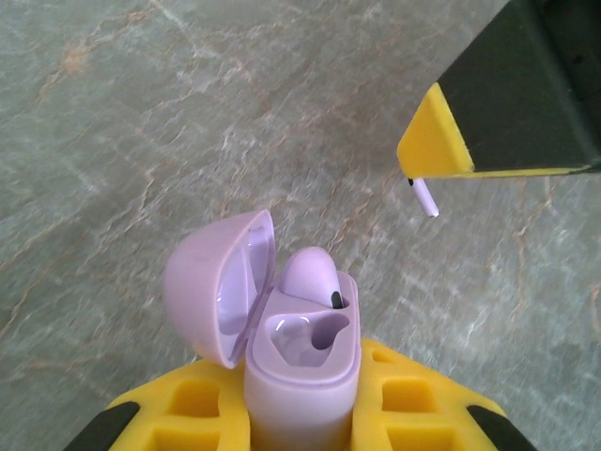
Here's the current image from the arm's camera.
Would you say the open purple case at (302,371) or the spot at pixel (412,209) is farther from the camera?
The spot at pixel (412,209).
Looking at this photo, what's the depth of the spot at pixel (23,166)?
15.9cm.
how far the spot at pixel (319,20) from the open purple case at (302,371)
25.6cm.
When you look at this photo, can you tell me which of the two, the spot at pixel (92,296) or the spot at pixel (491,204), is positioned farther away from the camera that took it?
The spot at pixel (491,204).
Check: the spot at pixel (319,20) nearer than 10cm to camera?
No.
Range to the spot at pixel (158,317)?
15.5cm.
